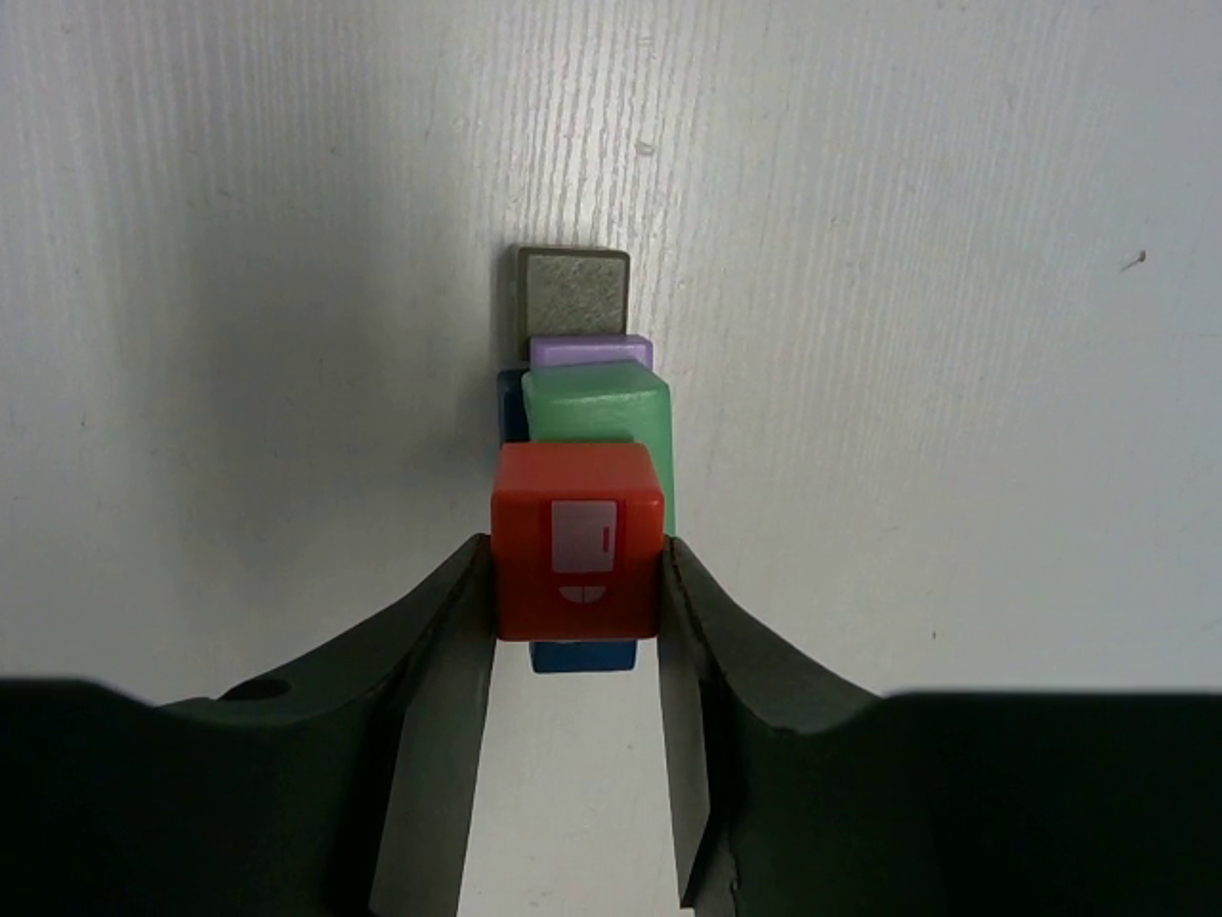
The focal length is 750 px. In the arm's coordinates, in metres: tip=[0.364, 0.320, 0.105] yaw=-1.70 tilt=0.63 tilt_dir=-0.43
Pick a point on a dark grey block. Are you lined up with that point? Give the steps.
Dark grey block: at (569, 291)
Spot straight below the gripper: (579, 553)
Offset right in the image ~ 0.008 m
Offset up in the image ~ 0.047 m
Image right, in the arm's axes = (cos(yaw), sin(yaw)) = (cos(-1.70), sin(-1.70)) = (-0.129, -0.992)
Image up, in the arm's axes = (-sin(yaw), cos(yaw)) = (0.992, -0.129)
Move = offset right * image right + offset up * image up = 0.008 * (-0.129, -0.992) + 0.047 * (0.992, -0.129) = (0.046, -0.014) m
Target = tip + move = (0.364, 0.320) + (0.046, -0.014) = (0.410, 0.306) m
Length of the move = sqrt(0.046**2 + (-0.014)**2) = 0.048 m
Lined up (within 0.02 m)? 0.048 >= 0.02, so no
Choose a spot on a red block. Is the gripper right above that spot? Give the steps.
Red block: at (579, 507)
Spot straight below the gripper: (579, 553)
Offset right in the image ~ -0.003 m
Offset up in the image ~ 0.016 m
Image right, in the arm's axes = (cos(yaw), sin(yaw)) = (cos(-1.70), sin(-1.70)) = (-0.129, -0.992)
Image up, in the arm's axes = (-sin(yaw), cos(yaw)) = (0.992, -0.129)
Move = offset right * image right + offset up * image up = -0.003 * (-0.129, -0.992) + 0.016 * (0.992, -0.129) = (0.016, 0.001) m
Target = tip + move = (0.364, 0.320) + (0.016, 0.001) = (0.380, 0.321) m
Length of the move = sqrt(0.016**2 + 0.001**2) = 0.016 m
Lined up (within 0.02 m)? 0.016 < 0.02, so yes
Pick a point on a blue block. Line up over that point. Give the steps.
Blue block: at (579, 658)
Spot straight below the gripper: (579, 553)
Offset right in the image ~ 0.009 m
Offset up in the image ~ -0.051 m
Image right, in the arm's axes = (cos(yaw), sin(yaw)) = (cos(-1.70), sin(-1.70)) = (-0.129, -0.992)
Image up, in the arm's axes = (-sin(yaw), cos(yaw)) = (0.992, -0.129)
Move = offset right * image right + offset up * image up = 0.009 * (-0.129, -0.992) + (-0.051) * (0.992, -0.129) = (-0.052, -0.002) m
Target = tip + move = (0.364, 0.320) + (-0.052, -0.002) = (0.312, 0.318) m
Length of the move = sqrt((-0.052)**2 + (-0.002)**2) = 0.052 m
Lined up before the move (within 0.02 m)? 0.052 >= 0.02, so no
